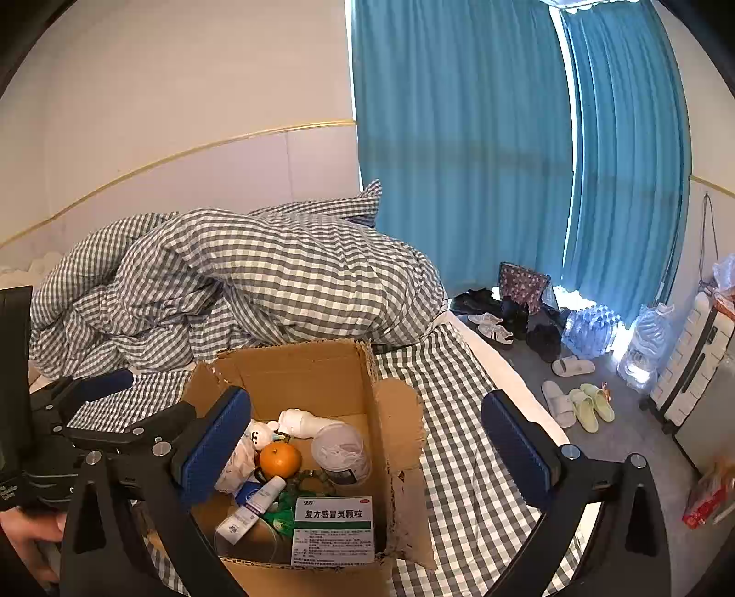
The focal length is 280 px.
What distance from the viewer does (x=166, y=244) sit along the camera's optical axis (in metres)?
0.422

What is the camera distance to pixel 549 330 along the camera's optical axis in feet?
4.788

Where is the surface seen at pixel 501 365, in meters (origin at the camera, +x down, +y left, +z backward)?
(0.109, -0.252, -0.486)

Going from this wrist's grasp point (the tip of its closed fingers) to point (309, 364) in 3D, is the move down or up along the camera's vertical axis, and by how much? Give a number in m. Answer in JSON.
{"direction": "down", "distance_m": 0.042}

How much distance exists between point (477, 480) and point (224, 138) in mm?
1532

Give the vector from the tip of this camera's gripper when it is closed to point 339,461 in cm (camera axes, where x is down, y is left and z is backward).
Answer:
(13.3, 3.2, -15.2)

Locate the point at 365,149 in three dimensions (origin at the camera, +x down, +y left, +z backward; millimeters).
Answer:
(-792, 8, -1268)

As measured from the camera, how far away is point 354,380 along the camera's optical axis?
1.323ft

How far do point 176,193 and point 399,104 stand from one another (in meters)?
1.231

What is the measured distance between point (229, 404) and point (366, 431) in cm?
34.8

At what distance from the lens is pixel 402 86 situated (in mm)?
1124

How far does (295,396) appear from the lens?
409 millimetres

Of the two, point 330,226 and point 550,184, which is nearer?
point 330,226

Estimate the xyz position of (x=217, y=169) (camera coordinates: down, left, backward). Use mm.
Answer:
(-675, 729, -1127)

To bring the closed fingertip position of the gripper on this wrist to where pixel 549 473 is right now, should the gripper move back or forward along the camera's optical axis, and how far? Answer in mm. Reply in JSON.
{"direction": "back", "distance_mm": 69}

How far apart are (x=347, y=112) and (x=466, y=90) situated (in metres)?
0.712

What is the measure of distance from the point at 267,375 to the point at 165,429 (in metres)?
0.277

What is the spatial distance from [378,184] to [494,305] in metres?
1.149

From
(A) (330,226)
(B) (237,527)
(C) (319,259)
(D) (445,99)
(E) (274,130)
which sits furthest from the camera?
(D) (445,99)

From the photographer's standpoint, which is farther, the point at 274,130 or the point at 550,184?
the point at 550,184

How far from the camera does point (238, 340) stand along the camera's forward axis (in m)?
0.559

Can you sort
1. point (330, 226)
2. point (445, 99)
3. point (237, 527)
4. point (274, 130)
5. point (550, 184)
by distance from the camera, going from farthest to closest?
point (550, 184)
point (445, 99)
point (274, 130)
point (330, 226)
point (237, 527)

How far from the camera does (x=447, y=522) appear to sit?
26.3cm

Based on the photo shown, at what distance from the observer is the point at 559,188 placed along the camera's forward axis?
5.042 feet

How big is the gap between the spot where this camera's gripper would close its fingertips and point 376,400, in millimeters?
152

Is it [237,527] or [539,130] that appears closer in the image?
[237,527]

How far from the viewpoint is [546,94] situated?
119.2 cm
